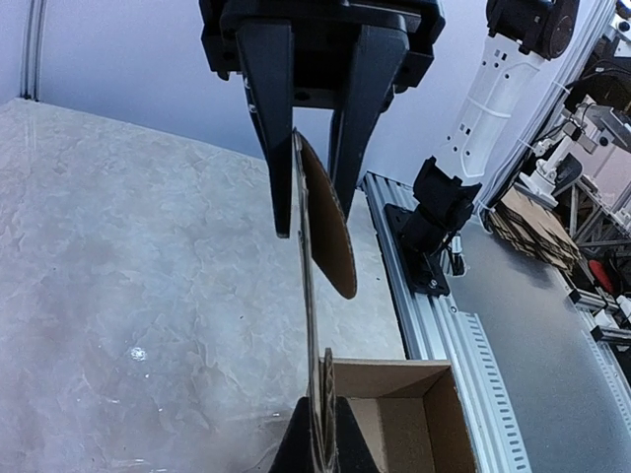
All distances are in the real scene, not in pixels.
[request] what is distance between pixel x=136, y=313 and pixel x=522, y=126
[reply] 75.2 cm
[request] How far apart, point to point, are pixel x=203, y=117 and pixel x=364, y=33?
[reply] 54.8 cm
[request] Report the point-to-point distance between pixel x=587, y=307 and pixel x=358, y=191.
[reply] 62.6 cm
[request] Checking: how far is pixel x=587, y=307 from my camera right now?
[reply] 64.7 cm
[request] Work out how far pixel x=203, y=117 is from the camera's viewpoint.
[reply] 59.1 cm
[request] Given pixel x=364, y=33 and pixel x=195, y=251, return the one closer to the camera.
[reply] pixel x=364, y=33
